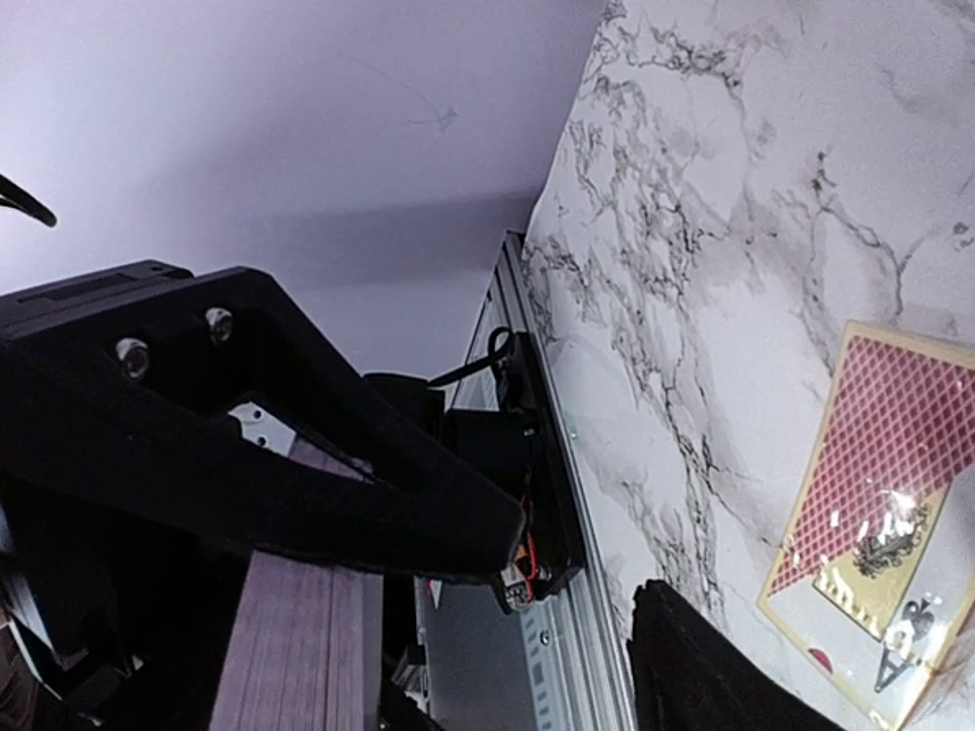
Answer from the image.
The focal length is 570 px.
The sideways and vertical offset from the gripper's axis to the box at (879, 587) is 4.0 inches right and 0.5 inches down.
